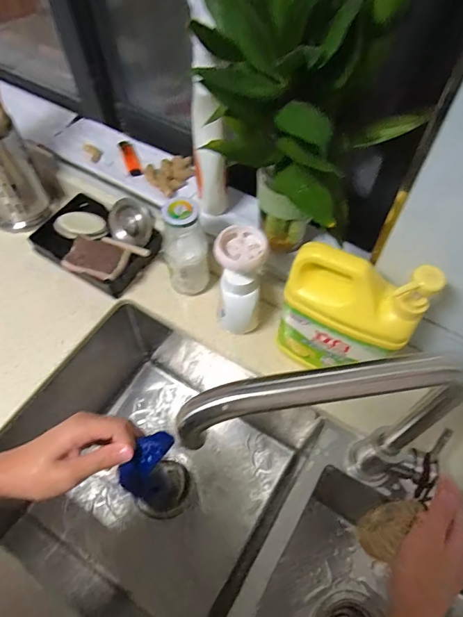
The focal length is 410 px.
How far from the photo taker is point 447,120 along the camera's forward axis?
13.27 inches

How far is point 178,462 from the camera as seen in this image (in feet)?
2.443

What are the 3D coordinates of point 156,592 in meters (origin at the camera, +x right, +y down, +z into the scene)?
(-0.117, 0.445, 0.648)

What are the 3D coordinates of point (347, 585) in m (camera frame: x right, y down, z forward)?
(0.178, 0.423, 0.632)

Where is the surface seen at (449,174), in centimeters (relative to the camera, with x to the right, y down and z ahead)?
(20.0, -12.4, 38.0)

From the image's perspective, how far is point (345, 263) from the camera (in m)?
0.425

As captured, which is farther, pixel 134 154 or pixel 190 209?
pixel 134 154

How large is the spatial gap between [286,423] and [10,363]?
47.0 cm

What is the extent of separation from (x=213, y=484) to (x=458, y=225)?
56.5cm

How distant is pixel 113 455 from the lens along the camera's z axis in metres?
0.367

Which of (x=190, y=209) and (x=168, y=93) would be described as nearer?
(x=190, y=209)

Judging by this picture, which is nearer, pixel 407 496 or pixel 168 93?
pixel 407 496

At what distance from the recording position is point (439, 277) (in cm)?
38.0

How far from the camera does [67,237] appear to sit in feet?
2.214

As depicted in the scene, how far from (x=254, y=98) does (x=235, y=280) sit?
0.749ft

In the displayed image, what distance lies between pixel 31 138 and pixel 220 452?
2.255ft

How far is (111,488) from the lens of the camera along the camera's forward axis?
0.716 metres

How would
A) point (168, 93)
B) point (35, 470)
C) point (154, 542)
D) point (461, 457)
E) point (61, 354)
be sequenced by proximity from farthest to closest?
point (168, 93)
point (154, 542)
point (61, 354)
point (461, 457)
point (35, 470)

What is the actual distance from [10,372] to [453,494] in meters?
0.586

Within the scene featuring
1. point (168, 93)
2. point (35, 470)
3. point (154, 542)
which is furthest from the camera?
point (168, 93)

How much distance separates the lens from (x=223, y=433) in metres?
0.772

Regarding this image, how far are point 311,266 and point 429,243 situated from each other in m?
0.126

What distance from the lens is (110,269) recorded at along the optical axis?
0.637 meters
